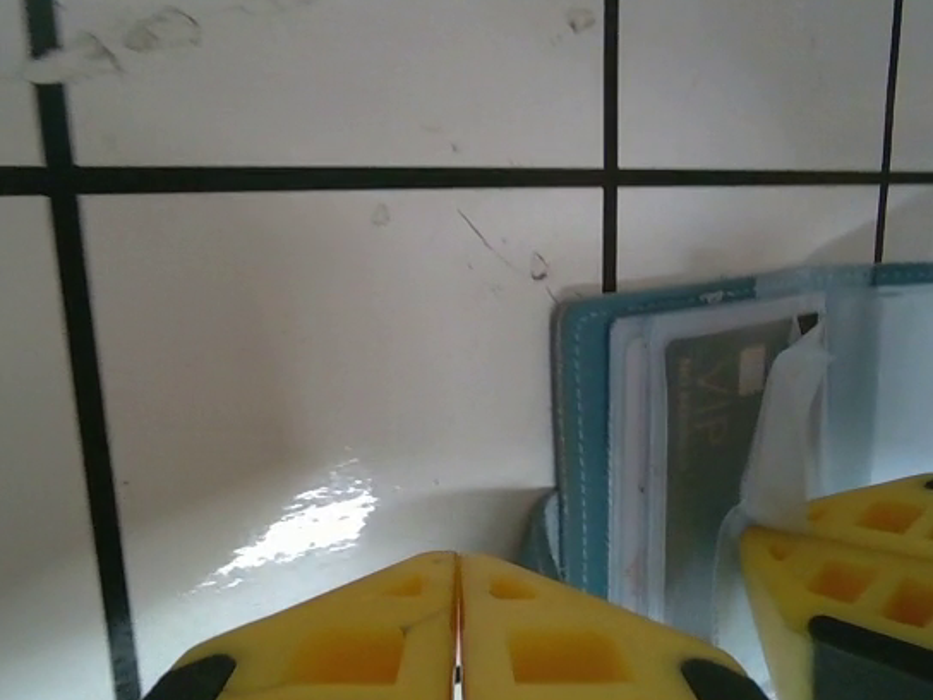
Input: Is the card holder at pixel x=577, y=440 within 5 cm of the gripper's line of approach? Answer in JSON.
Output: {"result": true}
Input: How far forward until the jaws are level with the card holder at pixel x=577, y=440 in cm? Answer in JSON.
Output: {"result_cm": 5.0}
